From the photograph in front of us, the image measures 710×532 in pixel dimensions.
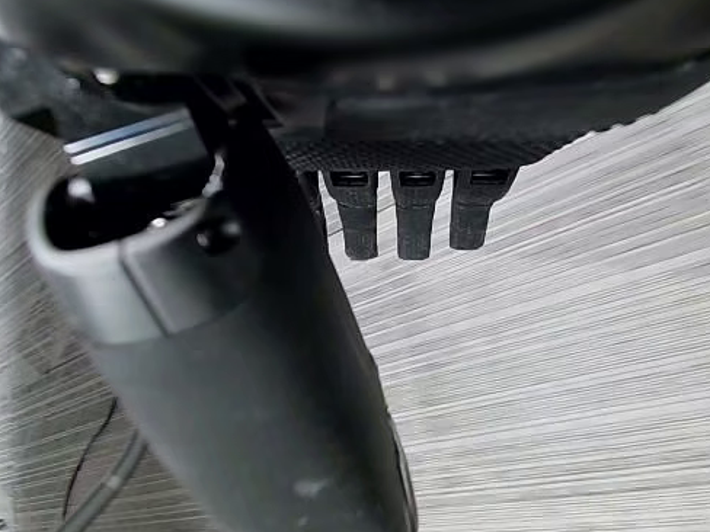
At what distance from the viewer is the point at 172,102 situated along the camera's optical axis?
0.05 meters

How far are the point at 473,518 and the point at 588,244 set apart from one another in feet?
1.43

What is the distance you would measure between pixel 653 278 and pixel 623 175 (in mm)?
145

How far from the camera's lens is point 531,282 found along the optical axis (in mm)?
630

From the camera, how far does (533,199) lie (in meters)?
0.65

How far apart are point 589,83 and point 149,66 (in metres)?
0.05

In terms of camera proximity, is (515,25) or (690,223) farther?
(690,223)

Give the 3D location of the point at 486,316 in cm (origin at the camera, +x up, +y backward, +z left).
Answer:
(-7.8, -66.7, -20.4)

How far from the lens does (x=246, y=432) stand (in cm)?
6.1

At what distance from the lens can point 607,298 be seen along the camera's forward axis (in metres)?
0.57

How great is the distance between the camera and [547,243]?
2.048 feet

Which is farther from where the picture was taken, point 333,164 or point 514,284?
point 514,284

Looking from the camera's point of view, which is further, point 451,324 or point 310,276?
point 451,324

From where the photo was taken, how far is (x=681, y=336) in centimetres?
50.8

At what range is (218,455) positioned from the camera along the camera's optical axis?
6.2 cm

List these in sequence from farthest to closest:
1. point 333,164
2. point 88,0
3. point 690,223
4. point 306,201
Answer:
point 690,223 → point 333,164 → point 306,201 → point 88,0

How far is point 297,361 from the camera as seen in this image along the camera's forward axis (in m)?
0.06

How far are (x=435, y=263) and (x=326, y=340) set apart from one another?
0.69 m

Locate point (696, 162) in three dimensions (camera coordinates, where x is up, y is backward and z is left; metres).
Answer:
(0.131, -0.525, -0.426)

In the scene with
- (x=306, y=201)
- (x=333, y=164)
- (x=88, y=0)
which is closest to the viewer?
(x=88, y=0)

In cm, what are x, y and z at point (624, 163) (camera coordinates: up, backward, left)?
(13.9, -57.5, -36.4)

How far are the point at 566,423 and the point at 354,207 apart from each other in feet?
1.89

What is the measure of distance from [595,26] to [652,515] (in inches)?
25.80
